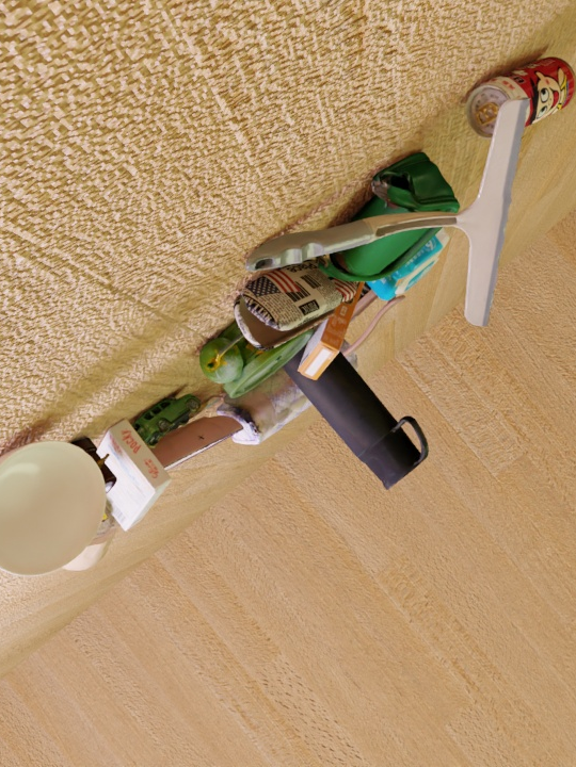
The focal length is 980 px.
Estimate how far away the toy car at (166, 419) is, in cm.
111.1
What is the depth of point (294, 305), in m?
0.920
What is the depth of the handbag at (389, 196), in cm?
95.5
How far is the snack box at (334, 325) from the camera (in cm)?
110.5
